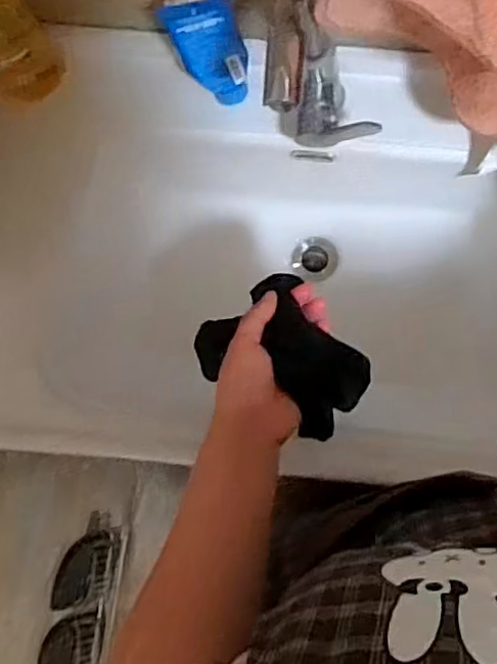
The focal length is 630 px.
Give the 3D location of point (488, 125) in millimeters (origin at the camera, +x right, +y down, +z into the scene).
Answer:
(226, -196, 546)

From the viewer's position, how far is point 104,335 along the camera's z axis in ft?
2.547

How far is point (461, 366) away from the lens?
688 mm

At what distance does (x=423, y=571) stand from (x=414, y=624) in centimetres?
3.2

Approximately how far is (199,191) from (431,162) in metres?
0.286

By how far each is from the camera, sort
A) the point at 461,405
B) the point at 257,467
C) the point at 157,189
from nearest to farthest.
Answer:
the point at 257,467
the point at 461,405
the point at 157,189

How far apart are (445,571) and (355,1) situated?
455 mm

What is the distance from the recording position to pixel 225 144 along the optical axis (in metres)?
0.762

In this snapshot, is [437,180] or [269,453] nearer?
[269,453]

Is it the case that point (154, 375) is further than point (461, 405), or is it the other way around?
point (154, 375)

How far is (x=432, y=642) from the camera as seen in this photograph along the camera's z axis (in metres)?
0.277

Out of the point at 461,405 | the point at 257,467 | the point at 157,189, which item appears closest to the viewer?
the point at 257,467

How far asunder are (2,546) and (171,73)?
70.6cm

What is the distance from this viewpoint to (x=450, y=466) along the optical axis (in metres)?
0.678

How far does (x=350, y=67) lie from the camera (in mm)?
681

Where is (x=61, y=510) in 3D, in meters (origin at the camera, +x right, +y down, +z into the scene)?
(-0.298, 0.280, 1.196)

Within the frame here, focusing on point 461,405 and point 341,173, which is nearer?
point 461,405

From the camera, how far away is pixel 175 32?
23.80 inches

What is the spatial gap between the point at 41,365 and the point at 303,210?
1.147ft

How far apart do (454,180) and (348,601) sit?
0.556 m

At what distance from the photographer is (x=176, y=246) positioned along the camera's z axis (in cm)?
78.5

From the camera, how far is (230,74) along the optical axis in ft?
2.196

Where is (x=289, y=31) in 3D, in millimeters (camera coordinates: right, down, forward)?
(31, -228, 448)
